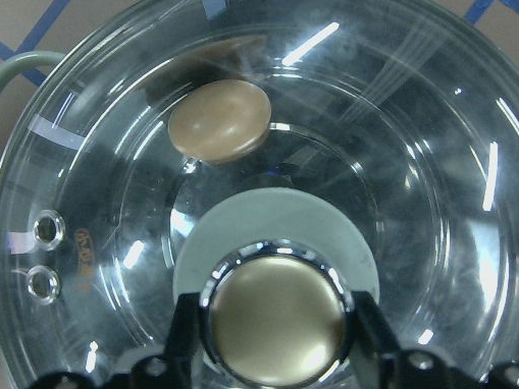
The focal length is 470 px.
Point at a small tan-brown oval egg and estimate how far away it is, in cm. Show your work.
Position in the image: (218, 120)
Edges: (171, 143), (269, 100)
Size in the image = sqrt((269 - 171)^2 + (143 - 100)^2) = 107 px
Physical size ≈ 5.9 cm
Depth = focal length * physical size / size in the image = 470 * 5.9 / 107 = 25.9 cm
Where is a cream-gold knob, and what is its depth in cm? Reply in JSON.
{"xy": [273, 320], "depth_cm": 13.0}
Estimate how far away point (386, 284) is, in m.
0.259
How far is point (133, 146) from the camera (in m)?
0.244
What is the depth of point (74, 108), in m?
0.204
